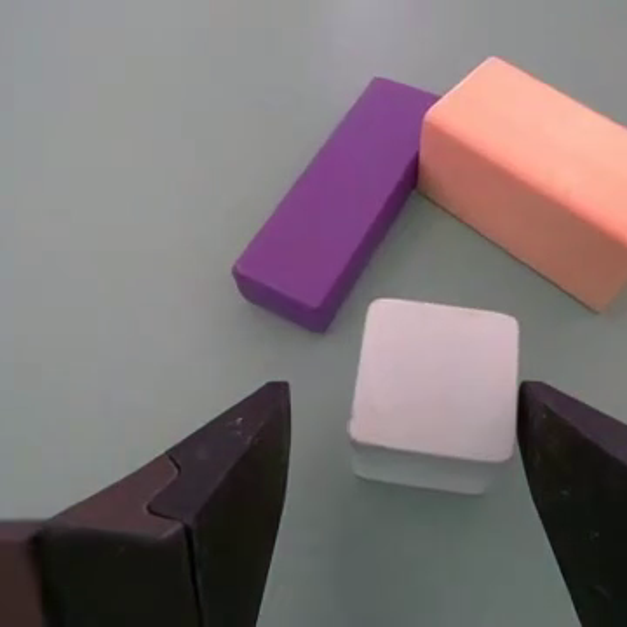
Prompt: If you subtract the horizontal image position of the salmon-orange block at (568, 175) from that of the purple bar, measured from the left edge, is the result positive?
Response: no

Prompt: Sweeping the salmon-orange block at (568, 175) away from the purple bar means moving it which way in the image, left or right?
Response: right

